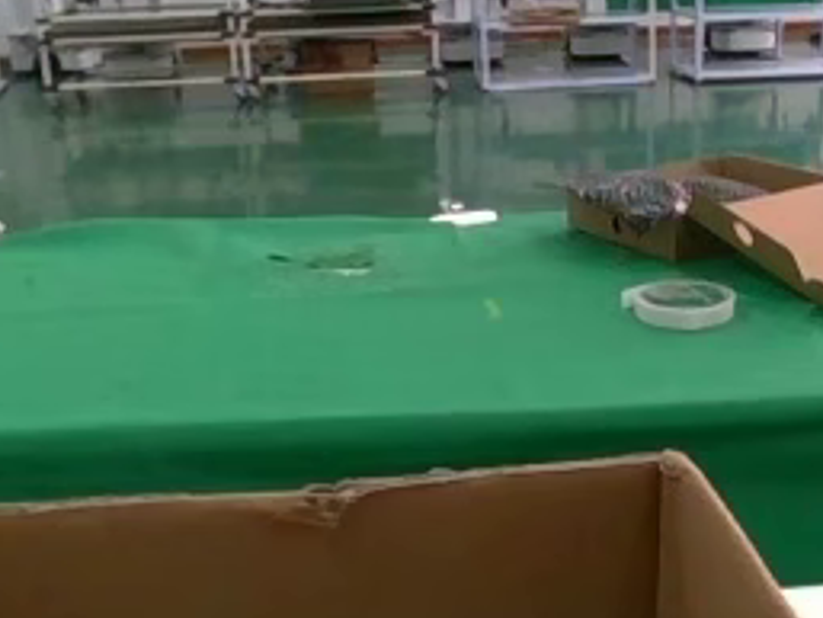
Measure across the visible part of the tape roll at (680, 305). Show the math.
Actual size ≈ 9.4 cm
Edges: (622, 305), (734, 305)
Size in pixels = 734 - 622 = 112 px
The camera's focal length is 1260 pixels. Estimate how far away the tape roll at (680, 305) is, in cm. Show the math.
Depth = focal length · actual size / size in pixels = 1260 · 9.4 / 112 = 105.8 cm
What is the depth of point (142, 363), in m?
0.995
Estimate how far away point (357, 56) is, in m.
6.758
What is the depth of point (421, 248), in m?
1.296
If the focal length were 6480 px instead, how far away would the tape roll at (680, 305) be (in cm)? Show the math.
Depth = focal length · actual size / size in pixels = 6480 · 9.4 / 112 = 543.9 cm
